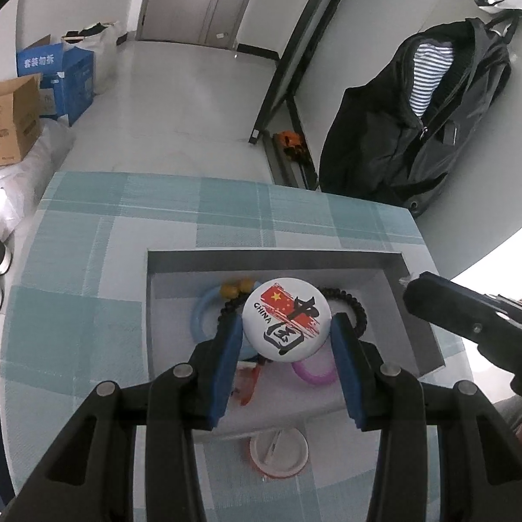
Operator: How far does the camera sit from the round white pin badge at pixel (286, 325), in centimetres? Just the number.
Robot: 12.0
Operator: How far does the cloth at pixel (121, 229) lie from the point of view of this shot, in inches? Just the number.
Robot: 7.4
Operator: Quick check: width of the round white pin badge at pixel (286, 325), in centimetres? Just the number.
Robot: 4.2
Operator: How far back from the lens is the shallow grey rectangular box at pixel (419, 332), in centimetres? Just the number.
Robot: 17.4
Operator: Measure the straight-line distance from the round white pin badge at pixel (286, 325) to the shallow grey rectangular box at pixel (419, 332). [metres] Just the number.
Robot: 0.115
